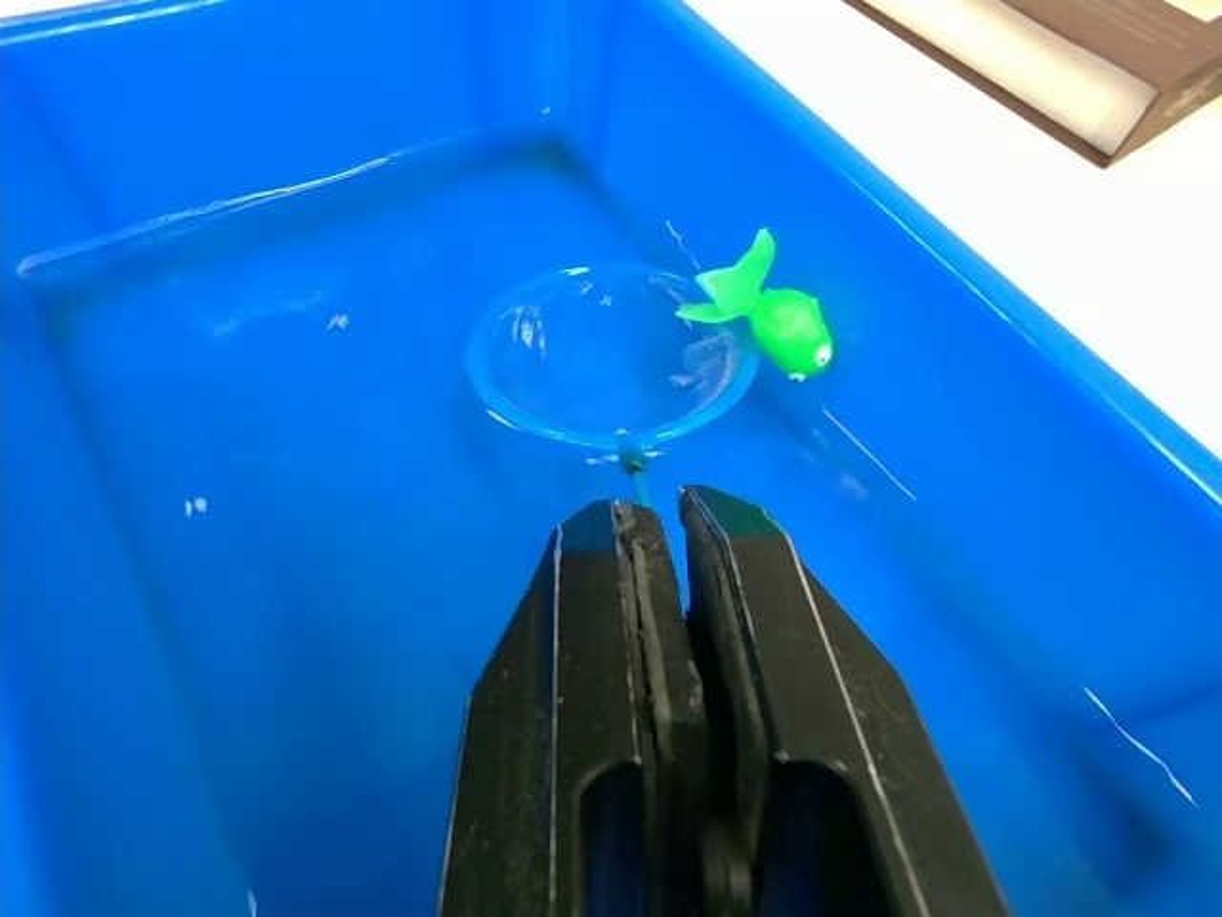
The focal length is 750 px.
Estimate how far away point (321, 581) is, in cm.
16.5
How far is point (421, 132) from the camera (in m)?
0.232
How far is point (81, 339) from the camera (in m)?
0.197
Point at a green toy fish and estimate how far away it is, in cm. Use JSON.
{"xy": [791, 333], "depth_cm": 17.9}
